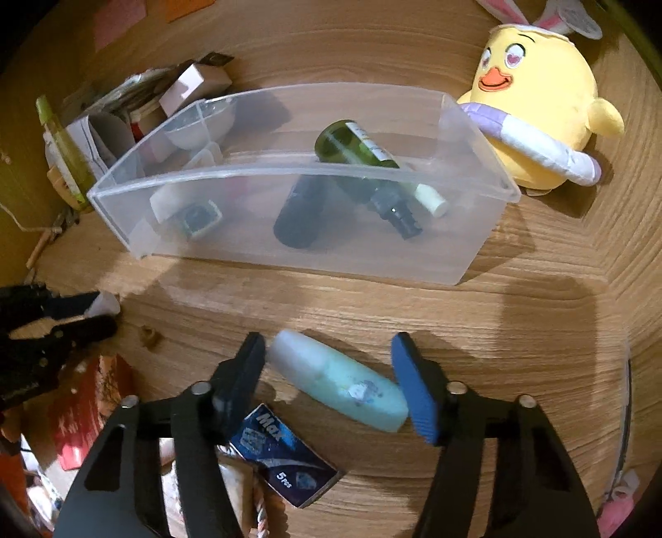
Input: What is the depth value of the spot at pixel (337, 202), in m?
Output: 0.105 m
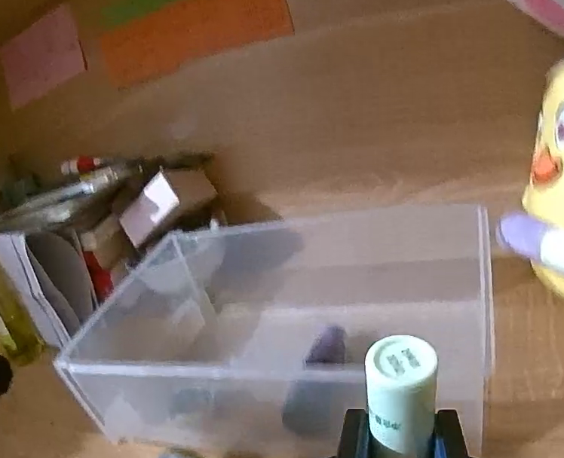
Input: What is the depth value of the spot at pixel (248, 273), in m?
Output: 0.385 m
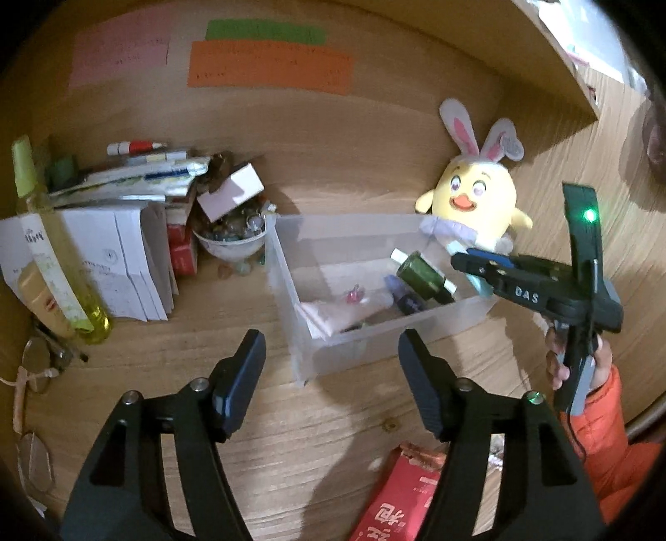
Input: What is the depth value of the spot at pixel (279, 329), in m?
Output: 0.256 m
